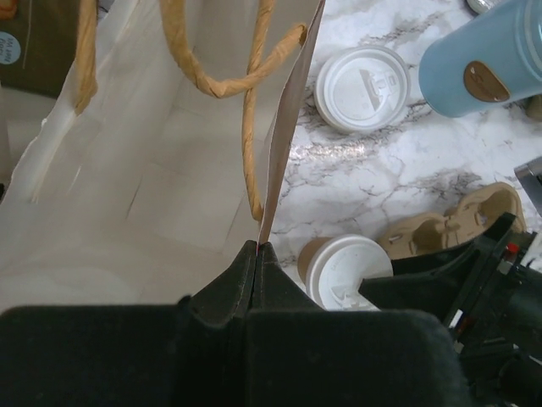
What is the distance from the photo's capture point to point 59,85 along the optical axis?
31.3 centimetres

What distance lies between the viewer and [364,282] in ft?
0.993

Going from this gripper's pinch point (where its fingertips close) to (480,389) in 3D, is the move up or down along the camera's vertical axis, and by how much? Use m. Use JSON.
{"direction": "down", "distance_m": 0.128}

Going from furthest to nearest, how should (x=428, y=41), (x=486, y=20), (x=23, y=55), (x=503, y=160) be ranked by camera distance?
(x=503, y=160), (x=428, y=41), (x=486, y=20), (x=23, y=55)

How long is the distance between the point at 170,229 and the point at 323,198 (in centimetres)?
18.5

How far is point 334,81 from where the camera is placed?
37.3 centimetres

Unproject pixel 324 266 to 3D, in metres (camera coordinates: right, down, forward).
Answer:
(0.048, 0.055, 0.309)

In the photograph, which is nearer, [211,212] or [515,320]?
[515,320]

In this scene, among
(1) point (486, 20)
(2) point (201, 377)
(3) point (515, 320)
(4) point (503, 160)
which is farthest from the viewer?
(4) point (503, 160)

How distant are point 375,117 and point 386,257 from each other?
0.158 m

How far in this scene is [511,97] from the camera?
0.350 meters

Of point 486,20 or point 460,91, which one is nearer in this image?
point 486,20

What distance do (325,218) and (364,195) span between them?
2.35 inches

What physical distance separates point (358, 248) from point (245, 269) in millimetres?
228

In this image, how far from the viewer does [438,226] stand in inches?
16.15

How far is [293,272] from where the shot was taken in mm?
407

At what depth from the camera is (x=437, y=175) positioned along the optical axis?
444 millimetres

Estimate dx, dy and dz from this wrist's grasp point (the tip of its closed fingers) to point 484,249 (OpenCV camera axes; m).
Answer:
(0.149, 0.010, 0.072)

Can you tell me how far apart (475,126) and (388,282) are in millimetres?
306

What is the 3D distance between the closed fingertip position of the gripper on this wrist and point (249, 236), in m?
0.247

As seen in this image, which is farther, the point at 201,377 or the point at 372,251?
the point at 372,251

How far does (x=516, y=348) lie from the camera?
0.859 ft

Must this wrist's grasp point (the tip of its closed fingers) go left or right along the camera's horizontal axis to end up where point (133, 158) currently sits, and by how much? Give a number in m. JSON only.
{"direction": "left", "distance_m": 0.129}

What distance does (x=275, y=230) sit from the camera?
39.9 centimetres

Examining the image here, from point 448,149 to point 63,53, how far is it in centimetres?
45.9

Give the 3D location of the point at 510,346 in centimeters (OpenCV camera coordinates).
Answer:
(18.8, 11.0, 26.0)

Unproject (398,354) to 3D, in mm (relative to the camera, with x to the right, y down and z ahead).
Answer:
(12, 14, 30)
